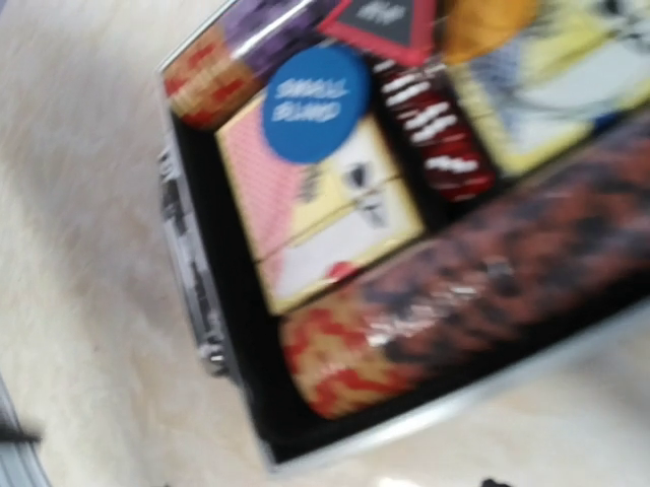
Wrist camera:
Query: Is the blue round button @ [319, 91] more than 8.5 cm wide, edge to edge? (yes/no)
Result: No.
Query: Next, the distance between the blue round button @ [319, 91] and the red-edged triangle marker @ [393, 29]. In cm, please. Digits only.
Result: 3.9
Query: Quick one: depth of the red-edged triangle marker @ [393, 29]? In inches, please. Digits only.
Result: 6.6
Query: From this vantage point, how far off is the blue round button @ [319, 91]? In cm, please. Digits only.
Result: 19.3
